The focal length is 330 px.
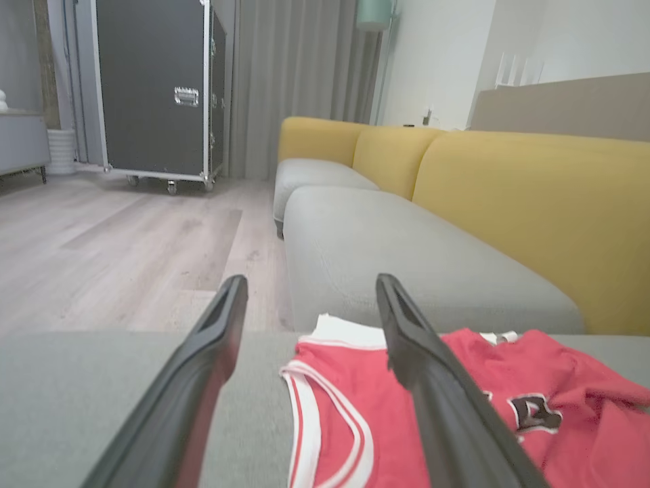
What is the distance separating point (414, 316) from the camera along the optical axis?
0.088 meters

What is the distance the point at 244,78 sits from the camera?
126.11 inches

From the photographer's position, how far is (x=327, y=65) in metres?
3.296

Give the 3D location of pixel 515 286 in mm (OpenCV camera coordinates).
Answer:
(393, 88, 692)

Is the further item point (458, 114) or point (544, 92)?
point (458, 114)

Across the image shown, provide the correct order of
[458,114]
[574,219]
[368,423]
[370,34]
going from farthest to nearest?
[370,34] > [458,114] > [574,219] > [368,423]

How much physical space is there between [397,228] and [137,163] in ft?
6.857

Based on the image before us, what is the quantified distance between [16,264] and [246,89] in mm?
2643

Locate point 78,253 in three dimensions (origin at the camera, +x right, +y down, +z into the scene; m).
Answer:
(-1.031, 0.037, 1.312)

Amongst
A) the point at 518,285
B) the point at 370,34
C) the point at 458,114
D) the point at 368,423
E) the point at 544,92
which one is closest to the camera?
the point at 368,423

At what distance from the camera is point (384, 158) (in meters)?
2.046

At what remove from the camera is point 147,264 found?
4.285 ft

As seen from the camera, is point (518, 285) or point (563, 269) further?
point (563, 269)

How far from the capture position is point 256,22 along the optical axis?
307.5cm

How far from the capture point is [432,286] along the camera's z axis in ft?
2.102

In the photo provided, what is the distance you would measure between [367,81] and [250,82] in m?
1.178

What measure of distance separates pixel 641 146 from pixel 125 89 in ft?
8.377

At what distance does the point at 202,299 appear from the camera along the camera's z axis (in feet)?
3.692

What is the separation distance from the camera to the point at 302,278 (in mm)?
812

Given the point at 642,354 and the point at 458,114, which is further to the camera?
the point at 458,114

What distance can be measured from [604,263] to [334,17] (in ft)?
10.960

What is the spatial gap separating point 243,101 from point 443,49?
1.934 metres

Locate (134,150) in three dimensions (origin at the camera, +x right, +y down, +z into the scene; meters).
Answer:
(-1.322, -0.647, 2.238)
